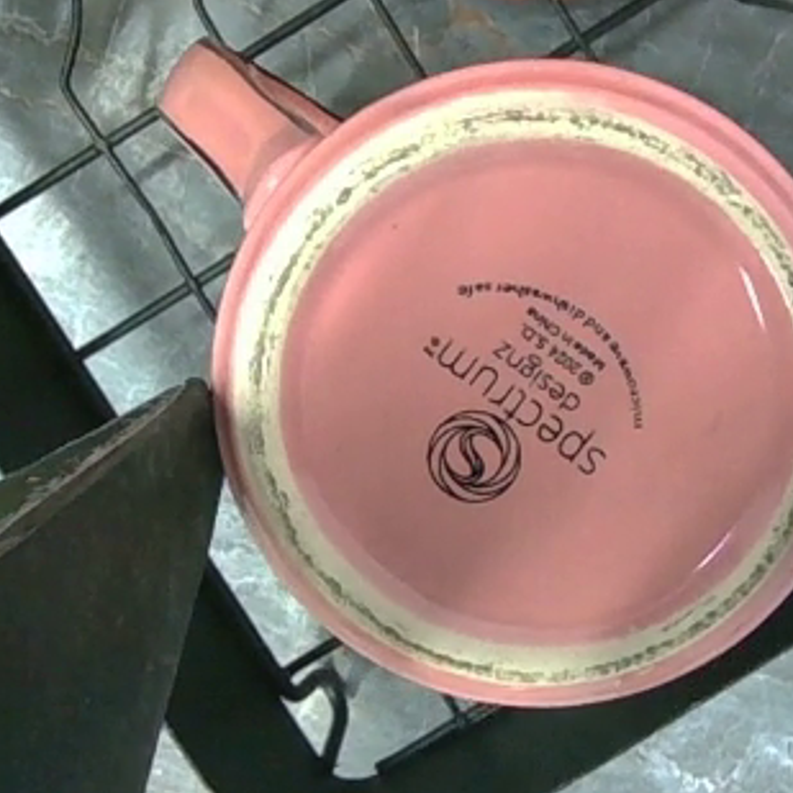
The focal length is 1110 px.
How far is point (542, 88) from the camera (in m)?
0.136
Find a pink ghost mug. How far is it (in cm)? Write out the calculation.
Location: (542, 329)
Opposite edges: (490, 698), (522, 60)
Apparent span = sqrt((522 - 490)^2 + (698 - 60)^2) = 639 px
Actual span ≈ 8.2 cm
Depth = focal length * actual span / apparent span = 1110 * 8.2 / 639 = 14.2 cm
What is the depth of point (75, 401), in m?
0.247
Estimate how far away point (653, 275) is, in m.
0.139
